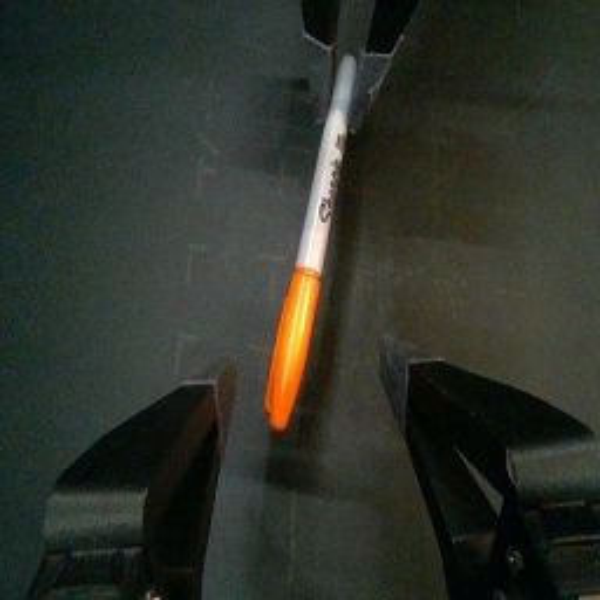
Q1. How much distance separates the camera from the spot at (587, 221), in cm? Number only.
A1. 17.5

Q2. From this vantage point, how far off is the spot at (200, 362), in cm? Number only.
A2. 17.7

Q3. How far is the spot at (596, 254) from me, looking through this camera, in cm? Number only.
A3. 17.3

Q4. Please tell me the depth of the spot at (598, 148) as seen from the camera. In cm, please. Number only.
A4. 18.1

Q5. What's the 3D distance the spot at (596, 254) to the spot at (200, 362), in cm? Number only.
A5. 19.3

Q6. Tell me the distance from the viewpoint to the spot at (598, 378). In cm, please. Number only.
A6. 16.4

